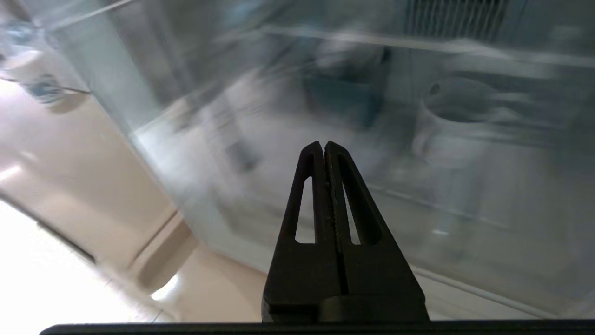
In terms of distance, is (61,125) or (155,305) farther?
(61,125)

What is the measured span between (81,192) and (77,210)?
0.038 meters

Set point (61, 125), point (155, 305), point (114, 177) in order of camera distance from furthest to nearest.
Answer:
1. point (61, 125)
2. point (114, 177)
3. point (155, 305)

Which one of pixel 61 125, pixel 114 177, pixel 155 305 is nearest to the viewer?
pixel 155 305

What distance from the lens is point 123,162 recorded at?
1.678ft

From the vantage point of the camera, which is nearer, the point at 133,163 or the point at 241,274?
the point at 241,274

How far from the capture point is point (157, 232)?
36.4cm

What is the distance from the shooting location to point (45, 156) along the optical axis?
1.841 ft

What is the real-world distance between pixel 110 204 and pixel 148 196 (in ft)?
0.193

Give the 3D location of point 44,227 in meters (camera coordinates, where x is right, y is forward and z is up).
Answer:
(-0.370, 0.439, -0.088)

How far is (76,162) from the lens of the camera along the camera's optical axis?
1.747 ft

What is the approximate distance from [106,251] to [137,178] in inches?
5.03

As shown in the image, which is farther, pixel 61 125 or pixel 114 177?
pixel 61 125

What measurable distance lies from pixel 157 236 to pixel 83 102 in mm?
513

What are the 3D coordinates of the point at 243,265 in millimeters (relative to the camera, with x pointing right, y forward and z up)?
(-63, 348, -113)

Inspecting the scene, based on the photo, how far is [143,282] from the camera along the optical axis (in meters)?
0.344

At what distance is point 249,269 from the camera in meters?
0.344

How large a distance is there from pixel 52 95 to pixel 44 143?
0.443 feet

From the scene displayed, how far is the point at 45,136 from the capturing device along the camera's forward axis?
23.99 inches

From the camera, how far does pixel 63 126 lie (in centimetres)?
62.5

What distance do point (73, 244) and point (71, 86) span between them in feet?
1.551

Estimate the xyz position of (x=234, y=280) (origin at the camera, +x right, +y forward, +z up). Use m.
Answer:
(-0.071, 0.337, -0.127)

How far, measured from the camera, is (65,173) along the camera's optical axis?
20.21 inches
